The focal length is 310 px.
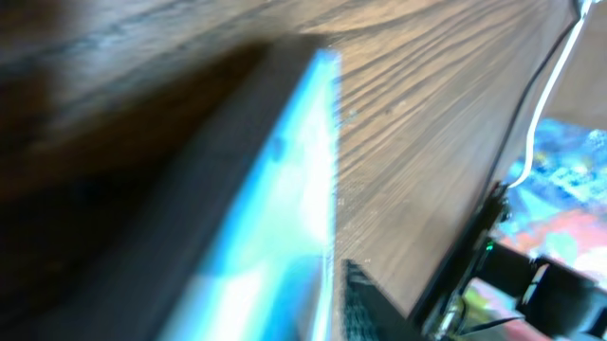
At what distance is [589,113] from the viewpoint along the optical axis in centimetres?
71.7

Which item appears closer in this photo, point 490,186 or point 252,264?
point 252,264

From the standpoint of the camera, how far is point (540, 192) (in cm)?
87.5

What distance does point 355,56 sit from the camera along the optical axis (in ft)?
0.31

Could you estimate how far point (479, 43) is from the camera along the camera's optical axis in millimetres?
176

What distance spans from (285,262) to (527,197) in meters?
1.07

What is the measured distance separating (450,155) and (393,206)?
8.5 cm

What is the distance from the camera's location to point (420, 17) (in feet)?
0.38

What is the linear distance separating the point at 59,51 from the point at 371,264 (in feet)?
0.58

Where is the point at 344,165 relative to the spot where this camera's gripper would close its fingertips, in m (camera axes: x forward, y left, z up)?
(0.019, -0.016, 0.036)

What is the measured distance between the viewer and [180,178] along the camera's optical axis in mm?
62

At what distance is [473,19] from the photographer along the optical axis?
6.12 inches

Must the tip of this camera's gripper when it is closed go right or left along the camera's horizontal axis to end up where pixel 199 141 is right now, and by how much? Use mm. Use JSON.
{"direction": "left", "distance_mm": 21}

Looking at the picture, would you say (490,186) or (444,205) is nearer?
(444,205)

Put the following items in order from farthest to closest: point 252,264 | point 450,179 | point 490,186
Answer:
point 490,186, point 450,179, point 252,264

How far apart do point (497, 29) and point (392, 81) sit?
0.13 meters

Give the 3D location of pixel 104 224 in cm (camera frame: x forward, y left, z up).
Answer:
(5.7, 3.7, -1.0)

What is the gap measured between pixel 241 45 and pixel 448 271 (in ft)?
1.45

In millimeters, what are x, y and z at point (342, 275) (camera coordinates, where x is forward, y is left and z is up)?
(156, -19, -53)

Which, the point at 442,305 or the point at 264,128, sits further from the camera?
the point at 442,305

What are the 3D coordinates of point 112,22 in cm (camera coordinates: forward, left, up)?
(4.6, 2.9, 2.2)

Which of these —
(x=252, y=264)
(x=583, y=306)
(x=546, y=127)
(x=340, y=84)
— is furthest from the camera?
(x=546, y=127)

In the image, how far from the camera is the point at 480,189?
407 millimetres

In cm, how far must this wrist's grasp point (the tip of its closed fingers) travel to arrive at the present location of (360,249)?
7.4

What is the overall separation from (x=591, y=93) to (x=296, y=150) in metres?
0.93

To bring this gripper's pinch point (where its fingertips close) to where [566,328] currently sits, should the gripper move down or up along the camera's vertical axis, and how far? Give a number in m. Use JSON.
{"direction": "down", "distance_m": 0.147}

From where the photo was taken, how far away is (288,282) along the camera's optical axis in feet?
0.24
